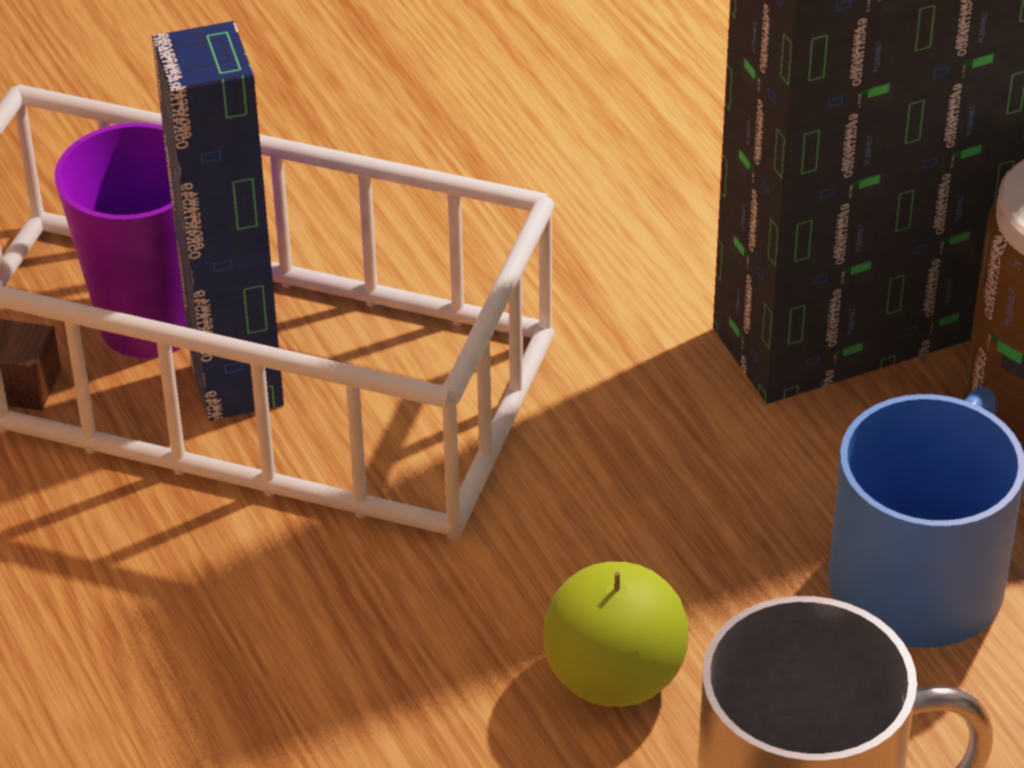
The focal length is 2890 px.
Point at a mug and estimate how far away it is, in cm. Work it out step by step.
Pixel: (927, 481)
Edges: (913, 646), (938, 395)
Span in pixels = √((938 - 913)² + (646 - 395)²) = 252 px
True span ≈ 11.4 cm
Depth = focal length × true span / span in pixels = 2890 × 11.4 / 252 = 130.7 cm
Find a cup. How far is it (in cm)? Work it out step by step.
Pixel: (124, 245)
Edges: (71, 235), (173, 223)
Span in pixels = √((173 - 71)² + (235 - 223)²) = 103 px
True span ≈ 5.2 cm
Depth = focal length × true span / span in pixels = 2890 × 5.2 / 103 = 145.9 cm
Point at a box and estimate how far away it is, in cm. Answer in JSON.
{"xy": [218, 206], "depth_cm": 133.1}
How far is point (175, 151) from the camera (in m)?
1.308
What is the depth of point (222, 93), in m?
1.287
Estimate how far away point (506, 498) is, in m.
1.384
